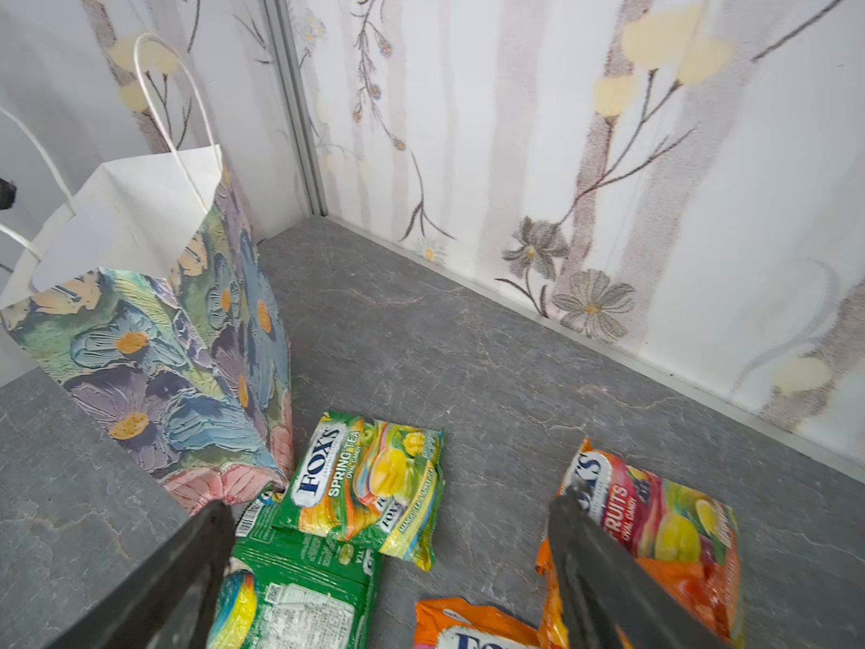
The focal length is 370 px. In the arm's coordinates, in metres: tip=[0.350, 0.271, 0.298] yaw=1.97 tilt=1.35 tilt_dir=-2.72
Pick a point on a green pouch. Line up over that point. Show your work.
Green pouch: pixel (361, 488)
Going straight down, the gripper lands: below the picture
Error right in the picture ≈ -0.040 m
Error up in the picture ≈ 0.126 m
Picture right, in the arm's axes = (cos(yaw), sin(yaw)) = (cos(1.97), sin(1.97)) = (-0.389, 0.921)
Picture up, in the arm's axes = (-sin(yaw), cos(yaw)) = (-0.921, -0.389)
Move = error right × picture right + error up × picture up = -0.040 × (-0.389, 0.921) + 0.126 × (-0.921, -0.389) = (-0.100, -0.086) m
Goal = tip + move = (0.350, 0.271) + (-0.100, -0.086) = (0.250, 0.185) m
Length of the move = √((-0.100)² + (-0.086)²) = 0.132 m
Lined up already (within 0.02 m)? 0.132 ≥ 0.02, so no
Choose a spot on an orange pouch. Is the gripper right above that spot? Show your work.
Orange pouch: pixel (651, 522)
Going straight down, the gripper lands: below the picture
Error right in the picture ≈ 0.206 m
Error up in the picture ≈ 0.090 m
Picture right, in the arm's axes = (cos(yaw), sin(yaw)) = (cos(1.97), sin(1.97)) = (-0.389, 0.921)
Picture up, in the arm's axes = (-sin(yaw), cos(yaw)) = (-0.921, -0.389)
Move = error right × picture right + error up × picture up = 0.206 × (-0.389, 0.921) + 0.090 × (-0.921, -0.389) = (-0.163, 0.155) m
Goal = tip + move = (0.350, 0.271) + (-0.163, 0.155) = (0.187, 0.426) m
Length of the move = √((-0.163)² + 0.155²) = 0.225 m
Lined up (within 0.02 m)? 0.225 ≥ 0.02, so no
